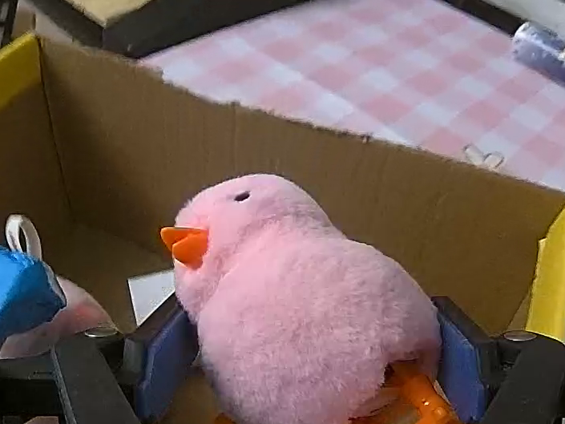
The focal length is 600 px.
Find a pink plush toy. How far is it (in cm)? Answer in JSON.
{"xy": [304, 314], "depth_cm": 11.0}
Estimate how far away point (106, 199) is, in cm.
29.4
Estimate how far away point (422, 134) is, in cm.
41.2
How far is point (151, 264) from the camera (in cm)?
30.2
